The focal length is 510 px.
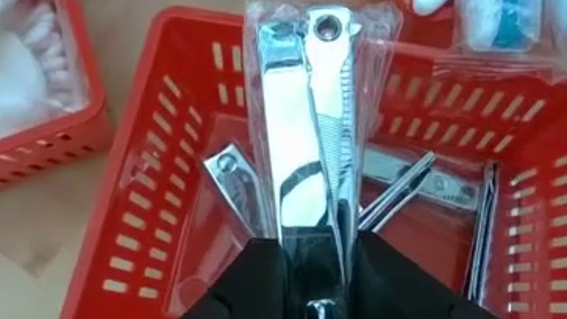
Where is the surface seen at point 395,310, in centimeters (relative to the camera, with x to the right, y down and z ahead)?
(1.6, 2.2, 7.3)

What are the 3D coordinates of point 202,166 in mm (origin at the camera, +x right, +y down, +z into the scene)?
(-33, 3, 203)

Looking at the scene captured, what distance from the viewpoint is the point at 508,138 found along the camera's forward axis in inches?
7.57

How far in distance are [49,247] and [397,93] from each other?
15.0 cm

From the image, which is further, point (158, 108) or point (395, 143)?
point (395, 143)

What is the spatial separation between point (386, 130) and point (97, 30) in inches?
5.49

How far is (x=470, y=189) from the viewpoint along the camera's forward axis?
0.666 feet

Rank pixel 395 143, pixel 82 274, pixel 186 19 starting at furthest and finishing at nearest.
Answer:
pixel 395 143 > pixel 186 19 > pixel 82 274

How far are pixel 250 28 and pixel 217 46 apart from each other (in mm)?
71

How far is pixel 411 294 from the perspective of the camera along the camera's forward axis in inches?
2.97

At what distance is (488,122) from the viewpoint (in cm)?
18.8

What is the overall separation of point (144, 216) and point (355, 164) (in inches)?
3.81

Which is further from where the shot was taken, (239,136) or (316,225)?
(239,136)

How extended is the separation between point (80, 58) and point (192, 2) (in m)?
0.082

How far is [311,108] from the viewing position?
10.4 cm

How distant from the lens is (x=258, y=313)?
6.8 centimetres

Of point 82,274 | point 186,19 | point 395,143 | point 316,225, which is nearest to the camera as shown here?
point 316,225

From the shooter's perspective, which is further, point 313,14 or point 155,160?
point 155,160

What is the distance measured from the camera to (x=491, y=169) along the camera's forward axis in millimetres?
203

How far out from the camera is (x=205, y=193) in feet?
0.691

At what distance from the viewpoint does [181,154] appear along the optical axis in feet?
0.646

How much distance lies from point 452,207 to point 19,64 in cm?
17.4

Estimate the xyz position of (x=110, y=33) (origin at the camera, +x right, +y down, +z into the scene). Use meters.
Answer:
(-0.080, -0.058, 0.232)
